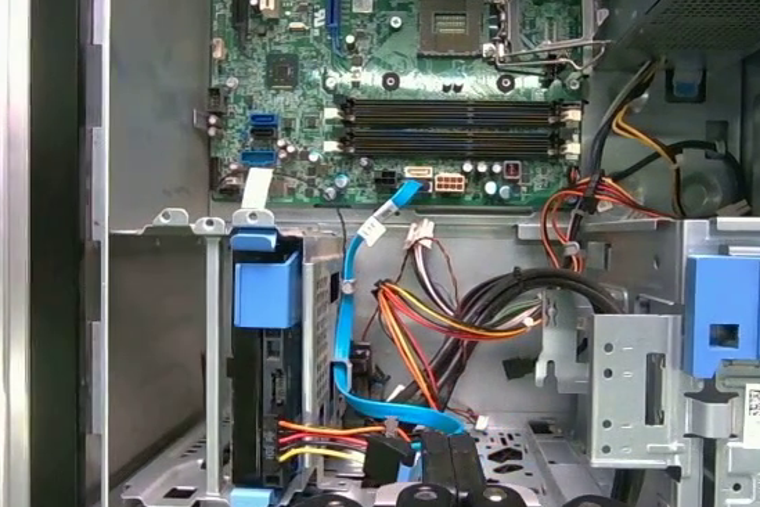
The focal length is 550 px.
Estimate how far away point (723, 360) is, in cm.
21.3
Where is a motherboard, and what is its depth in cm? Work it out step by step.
Position in the image: (396, 43)
Edges: (212, 56), (591, 56)
Apparent span = 591 − 212 = 379 px
Actual span ≈ 24.5 cm
Depth = focal length × actual span / apparent span = 550 × 24.5 / 379 = 35.6 cm
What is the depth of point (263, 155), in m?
0.36
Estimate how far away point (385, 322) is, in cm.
31.5
